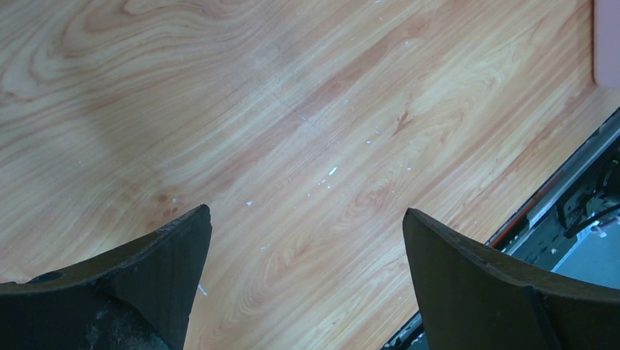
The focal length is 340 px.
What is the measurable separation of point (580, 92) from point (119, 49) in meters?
0.47

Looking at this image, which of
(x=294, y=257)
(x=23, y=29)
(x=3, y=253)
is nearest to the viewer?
(x=23, y=29)

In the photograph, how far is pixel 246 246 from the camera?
253 mm

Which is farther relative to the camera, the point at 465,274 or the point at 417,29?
the point at 417,29

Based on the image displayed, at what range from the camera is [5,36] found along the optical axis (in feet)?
0.53

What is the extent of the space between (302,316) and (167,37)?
243mm

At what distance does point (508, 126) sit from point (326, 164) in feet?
0.71

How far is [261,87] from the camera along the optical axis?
22.3 centimetres

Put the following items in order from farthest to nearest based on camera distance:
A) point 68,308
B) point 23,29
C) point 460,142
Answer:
point 460,142, point 23,29, point 68,308

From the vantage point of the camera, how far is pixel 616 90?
0.42 meters

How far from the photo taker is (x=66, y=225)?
196 millimetres

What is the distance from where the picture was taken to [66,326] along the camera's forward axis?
60 mm

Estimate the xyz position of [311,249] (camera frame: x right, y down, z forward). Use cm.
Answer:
(0.2, 6.2, 28.1)

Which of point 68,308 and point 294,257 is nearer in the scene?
point 68,308

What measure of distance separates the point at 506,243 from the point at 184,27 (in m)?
0.42

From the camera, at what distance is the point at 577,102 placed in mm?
392

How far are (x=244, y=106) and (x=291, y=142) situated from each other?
4.4cm

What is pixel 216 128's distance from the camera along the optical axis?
0.716ft

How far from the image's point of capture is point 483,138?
336mm

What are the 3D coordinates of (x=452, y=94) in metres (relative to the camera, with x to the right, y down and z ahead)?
(0.127, -0.072, 0.301)

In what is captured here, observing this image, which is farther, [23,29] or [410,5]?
[410,5]

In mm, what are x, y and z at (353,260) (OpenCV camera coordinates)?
(39, 78, 306)

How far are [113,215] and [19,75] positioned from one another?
0.09 meters
